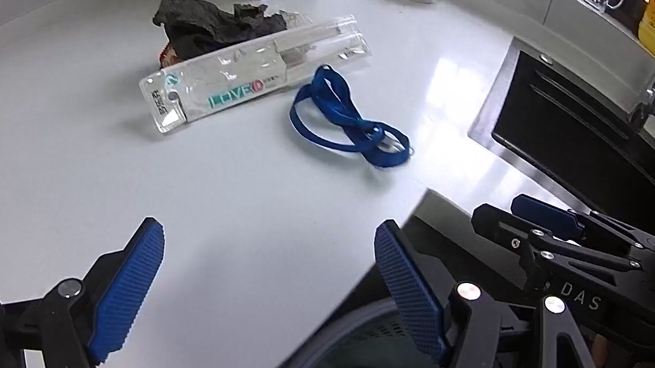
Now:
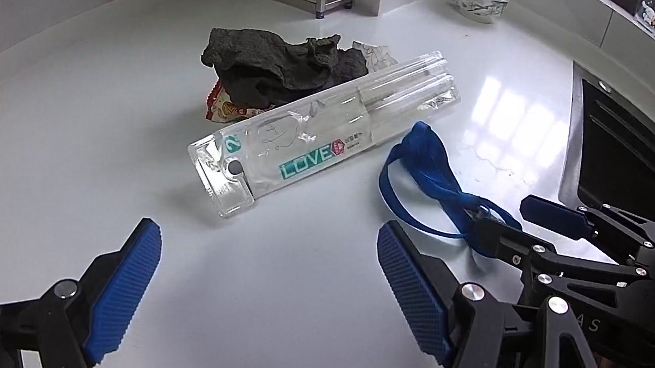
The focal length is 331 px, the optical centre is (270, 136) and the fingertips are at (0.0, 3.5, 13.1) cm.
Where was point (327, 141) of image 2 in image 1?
[248, 80]
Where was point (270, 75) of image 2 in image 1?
[203, 31]
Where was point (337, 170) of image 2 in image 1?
[256, 103]
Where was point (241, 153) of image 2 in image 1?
[178, 86]
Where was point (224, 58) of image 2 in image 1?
[169, 19]
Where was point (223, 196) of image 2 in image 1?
[163, 117]
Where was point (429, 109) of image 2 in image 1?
[340, 60]
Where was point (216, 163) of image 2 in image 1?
[159, 93]
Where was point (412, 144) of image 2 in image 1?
[317, 82]
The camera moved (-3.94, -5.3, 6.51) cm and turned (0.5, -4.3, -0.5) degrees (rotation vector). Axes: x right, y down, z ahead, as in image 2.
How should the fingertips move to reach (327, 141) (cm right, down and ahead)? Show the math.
Match in image 1: (248, 80)
Lens distortion: small
Corrected for the turn = (248, 80) rotated by (-0.5, 4.3, 0.5) degrees = (273, 83)
Disparity in y = 83 - 141 = -58 px
Pixels from centre = 83 - 136 = -53 px
Depth = (focal length * move down - pixels from centre * move ahead) / disparity = (331 * (-5.3) - (-53) * 6.51) / (-58) = (-1754.3 - (-345.03)) / (-58) = -1409.27 / (-58) = 24.3 cm
Right of the camera = (x - centre x) * depth / focal length = (327 - 270) * 24.3 / 331 = 4.2 cm
Down from the camera = (y - centre y) * depth / focal length = (141 - 136) * 24.3 / 331 = 0.4 cm
Offset = (right, down, depth) - fingertips = (4.2, 0.4, 24.3) - (0.0, 3.5, 13.1) = (4.2, -3.1, 11.2) cm
Between the fingers? no
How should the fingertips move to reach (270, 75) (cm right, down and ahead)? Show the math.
Match in image 1: (203, 31)
Lens distortion: too large to triangulate
Depth ~ 23.9 cm
Right of the camera = (x - centre x) * depth / focal length = (270 - 270) * 23.9 / 331 = 0.0 cm
Down from the camera = (y - centre y) * depth / focal length = (75 - 136) * 23.9 / 331 = -4.4 cm
Offset = (right, down, depth) - fingertips = (0.0, -4.4, 23.9) - (0.0, 3.5, 13.1) = (0.0, -7.9, 10.8) cm
Between the fingers? no
